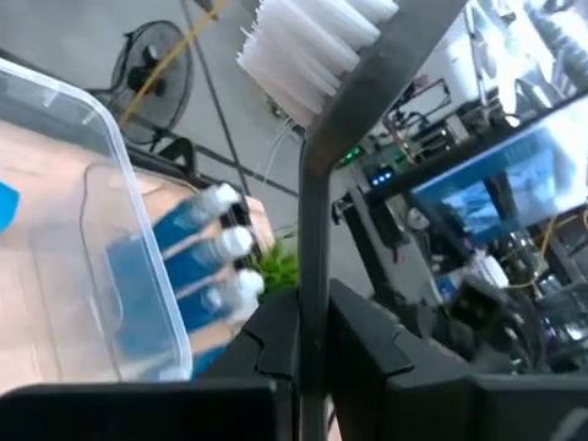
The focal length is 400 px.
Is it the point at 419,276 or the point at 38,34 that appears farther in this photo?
the point at 38,34

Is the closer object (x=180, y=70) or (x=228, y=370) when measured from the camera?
(x=228, y=370)

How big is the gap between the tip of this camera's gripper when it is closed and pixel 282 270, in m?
0.436

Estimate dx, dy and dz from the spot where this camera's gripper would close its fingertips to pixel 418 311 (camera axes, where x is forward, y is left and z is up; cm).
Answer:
(29.5, -12.1, -7.1)

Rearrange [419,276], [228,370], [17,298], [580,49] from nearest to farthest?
1. [228,370]
2. [17,298]
3. [419,276]
4. [580,49]

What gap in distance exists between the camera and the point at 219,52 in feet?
12.546

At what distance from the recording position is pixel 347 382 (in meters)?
0.077

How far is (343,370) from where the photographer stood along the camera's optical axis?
7.8cm

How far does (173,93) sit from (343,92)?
174.7 centimetres

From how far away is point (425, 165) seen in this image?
102.9cm

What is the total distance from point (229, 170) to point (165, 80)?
1.263m

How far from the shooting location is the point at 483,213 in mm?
1221

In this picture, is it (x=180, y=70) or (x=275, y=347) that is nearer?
(x=275, y=347)

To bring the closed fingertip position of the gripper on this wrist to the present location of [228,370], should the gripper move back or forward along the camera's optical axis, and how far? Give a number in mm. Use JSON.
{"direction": "back", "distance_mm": 50}

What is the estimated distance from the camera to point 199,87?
3.115m

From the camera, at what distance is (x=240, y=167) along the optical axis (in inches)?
120.04

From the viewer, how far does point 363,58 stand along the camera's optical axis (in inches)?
2.58

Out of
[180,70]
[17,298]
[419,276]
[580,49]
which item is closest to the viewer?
[17,298]

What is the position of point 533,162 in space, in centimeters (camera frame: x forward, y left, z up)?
(102.2, -59.4, 14.4)

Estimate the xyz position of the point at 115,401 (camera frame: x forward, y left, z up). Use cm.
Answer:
(3.5, 1.6, -1.6)

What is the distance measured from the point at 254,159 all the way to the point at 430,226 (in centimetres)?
227.3

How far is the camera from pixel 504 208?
1.214 metres

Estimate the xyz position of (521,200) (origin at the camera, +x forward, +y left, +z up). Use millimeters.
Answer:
(1188, -656, 58)

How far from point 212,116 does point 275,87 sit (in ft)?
10.412

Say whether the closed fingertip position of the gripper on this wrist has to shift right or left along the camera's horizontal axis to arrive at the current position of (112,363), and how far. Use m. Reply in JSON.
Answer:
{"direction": "left", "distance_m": 0.190}

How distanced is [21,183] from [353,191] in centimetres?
86.6

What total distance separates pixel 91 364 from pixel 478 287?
39.8cm
